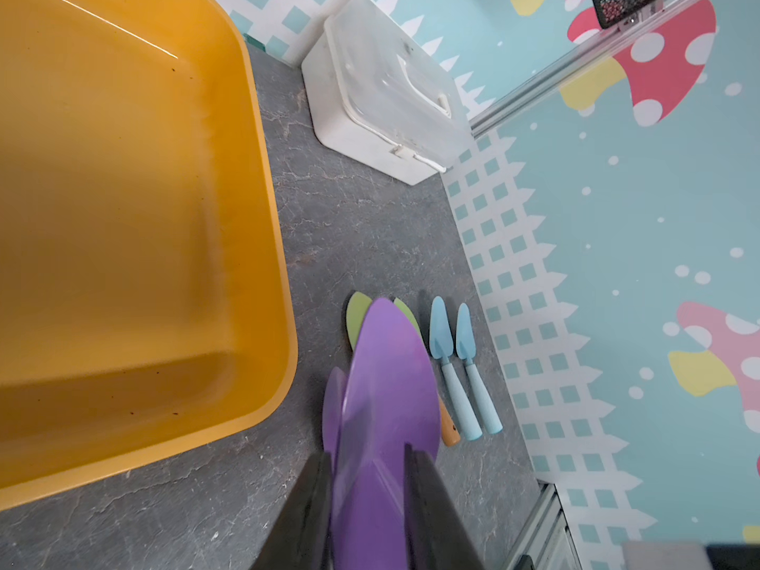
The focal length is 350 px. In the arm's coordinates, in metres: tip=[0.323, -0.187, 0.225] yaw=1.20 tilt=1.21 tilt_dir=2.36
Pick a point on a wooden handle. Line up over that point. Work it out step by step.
Wooden handle: pixel (451, 438)
Where the gripper would land: (117, 500)
Offset right in the picture ≈ 0.351 m
Offset up in the picture ≈ 0.070 m
Picture right, in the arm's axes = (cos(yaw), sin(yaw)) = (cos(1.20), sin(1.20)) = (0.362, 0.932)
Picture up, in the arm's axes = (-sin(yaw), cos(yaw)) = (-0.932, 0.362)
Move = offset right · picture right + offset up · picture up = 0.351 · (0.362, 0.932) + 0.070 · (-0.932, 0.362) = (0.062, 0.352) m
Target = tip + move = (0.323, -0.187) + (0.062, 0.352) = (0.385, 0.165) m
Length of the move = √(0.062² + 0.352²) = 0.357 m
Already lined up (within 0.02 m)? 0.357 ≥ 0.02, so no
